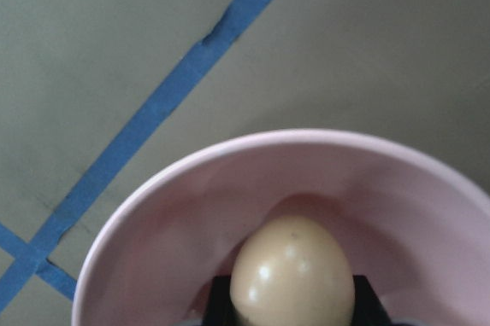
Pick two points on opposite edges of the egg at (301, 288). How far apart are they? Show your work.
Actual size ≈ 4.2 cm
Edges: (230, 288), (353, 288)
Size in the image = 353 - 230 = 123 px
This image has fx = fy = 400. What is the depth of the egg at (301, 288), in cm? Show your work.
Depth = focal length · actual size / size in the image = 400 · 4.2 / 123 = 13.7 cm
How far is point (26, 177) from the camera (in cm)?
16.4
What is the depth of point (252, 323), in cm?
12.7
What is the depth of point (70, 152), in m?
0.160
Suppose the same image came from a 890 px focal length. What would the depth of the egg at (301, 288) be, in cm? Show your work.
Depth = focal length · actual size / size in the image = 890 · 4.2 / 123 = 30.4 cm
